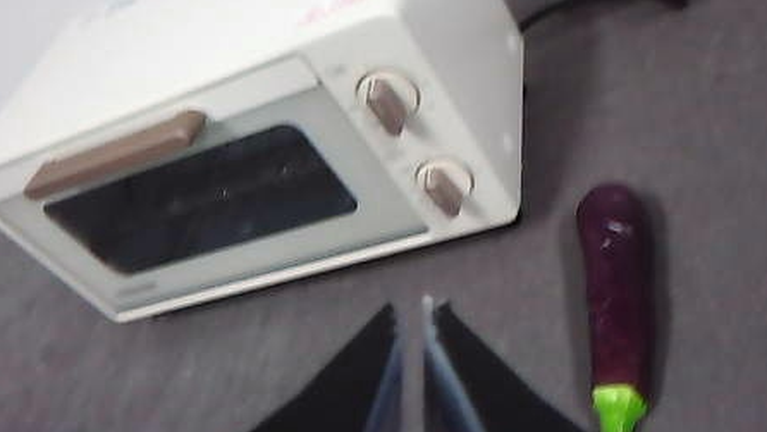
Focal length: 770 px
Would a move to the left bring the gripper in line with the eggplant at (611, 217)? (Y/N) N.
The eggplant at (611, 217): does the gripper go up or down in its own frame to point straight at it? Down.
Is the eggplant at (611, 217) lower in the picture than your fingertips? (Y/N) N.
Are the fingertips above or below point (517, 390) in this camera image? Above.
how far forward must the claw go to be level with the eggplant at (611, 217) 0.301 metres.
